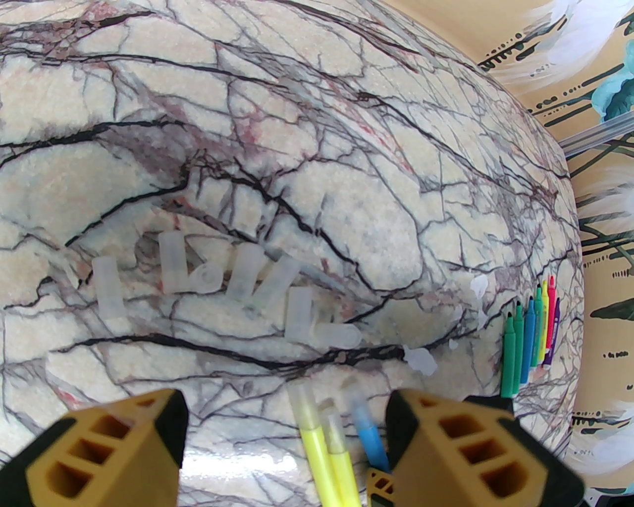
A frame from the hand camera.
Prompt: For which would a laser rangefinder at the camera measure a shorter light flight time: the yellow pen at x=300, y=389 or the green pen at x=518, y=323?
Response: the yellow pen

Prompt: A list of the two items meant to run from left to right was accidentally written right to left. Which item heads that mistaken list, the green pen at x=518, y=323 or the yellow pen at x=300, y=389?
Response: the green pen

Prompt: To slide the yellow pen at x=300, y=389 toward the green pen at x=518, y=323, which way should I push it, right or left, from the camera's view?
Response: right

